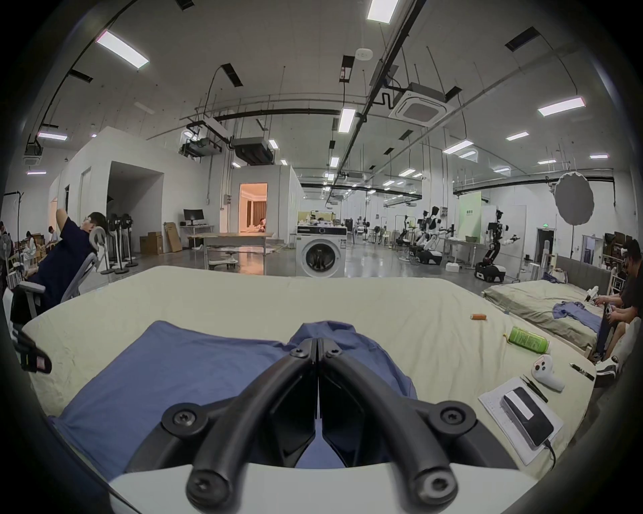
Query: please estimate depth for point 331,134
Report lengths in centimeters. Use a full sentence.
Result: Point 331,134 has a depth from the camera of 755 centimeters.
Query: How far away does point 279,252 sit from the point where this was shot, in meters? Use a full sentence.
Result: Relative to the camera, point 279,252 sits at a depth of 5.70 meters.
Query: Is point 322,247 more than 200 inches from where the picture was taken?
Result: no
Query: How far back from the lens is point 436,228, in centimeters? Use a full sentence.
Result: From where the picture was taken, point 436,228 is about 433 centimeters away.
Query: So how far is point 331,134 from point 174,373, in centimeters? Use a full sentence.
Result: The distance of point 331,134 from point 174,373 is about 938 centimeters.
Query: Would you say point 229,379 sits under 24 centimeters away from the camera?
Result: no
